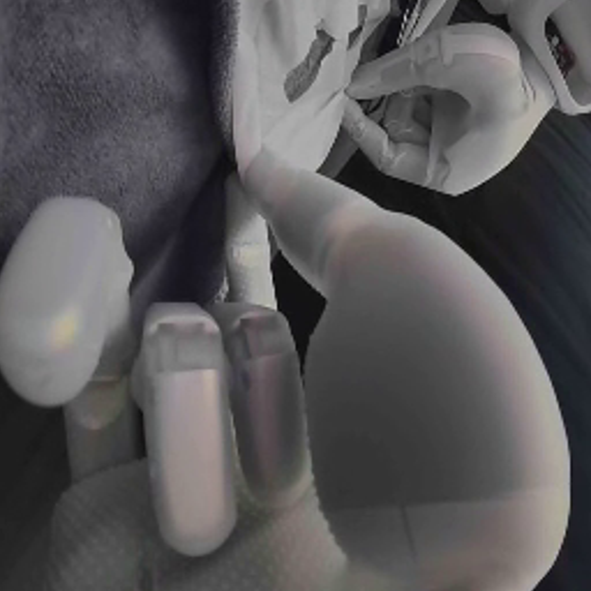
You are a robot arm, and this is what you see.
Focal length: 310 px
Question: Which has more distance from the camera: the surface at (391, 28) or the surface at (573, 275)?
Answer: surface at (573, 275)

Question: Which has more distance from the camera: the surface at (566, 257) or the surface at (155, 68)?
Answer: surface at (566, 257)

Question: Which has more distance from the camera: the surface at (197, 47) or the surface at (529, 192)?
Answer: surface at (529, 192)

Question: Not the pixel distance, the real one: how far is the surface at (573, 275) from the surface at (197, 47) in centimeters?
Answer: 149.3

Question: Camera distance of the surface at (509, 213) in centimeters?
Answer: 97.8

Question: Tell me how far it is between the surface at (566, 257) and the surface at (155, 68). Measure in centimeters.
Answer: 149.3

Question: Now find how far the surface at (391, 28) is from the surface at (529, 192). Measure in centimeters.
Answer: 117.4

